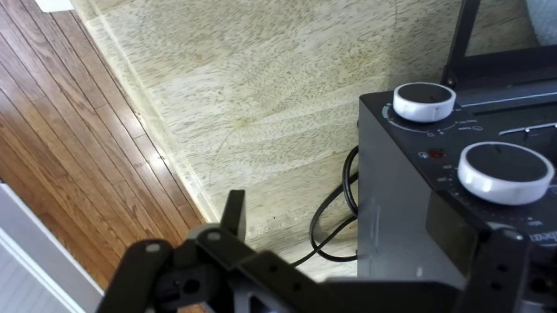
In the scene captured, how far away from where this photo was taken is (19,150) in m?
1.17

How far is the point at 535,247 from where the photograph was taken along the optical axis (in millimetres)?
120

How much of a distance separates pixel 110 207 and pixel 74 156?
238mm

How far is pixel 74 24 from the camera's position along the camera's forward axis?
101.8 cm

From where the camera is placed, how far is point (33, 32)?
39.88 inches

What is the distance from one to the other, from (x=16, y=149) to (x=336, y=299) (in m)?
1.42

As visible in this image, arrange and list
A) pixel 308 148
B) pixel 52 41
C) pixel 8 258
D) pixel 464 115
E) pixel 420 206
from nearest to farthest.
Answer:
1. pixel 420 206
2. pixel 464 115
3. pixel 308 148
4. pixel 52 41
5. pixel 8 258

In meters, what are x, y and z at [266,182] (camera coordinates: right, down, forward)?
(-0.012, 0.027, 0.349)

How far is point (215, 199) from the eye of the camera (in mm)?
350

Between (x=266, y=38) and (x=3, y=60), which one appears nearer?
(x=266, y=38)

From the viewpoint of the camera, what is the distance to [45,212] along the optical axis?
4.218 feet

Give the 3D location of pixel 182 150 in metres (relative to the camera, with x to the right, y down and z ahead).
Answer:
(-0.091, -0.006, 0.320)

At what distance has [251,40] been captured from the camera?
283 millimetres

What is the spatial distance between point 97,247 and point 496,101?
1505mm

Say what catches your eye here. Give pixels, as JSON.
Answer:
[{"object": "black power cord", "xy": [320, 220]}]

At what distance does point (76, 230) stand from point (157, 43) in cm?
133.7

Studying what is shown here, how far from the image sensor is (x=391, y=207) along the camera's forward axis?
26.1 cm

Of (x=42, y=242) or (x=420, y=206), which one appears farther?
(x=42, y=242)
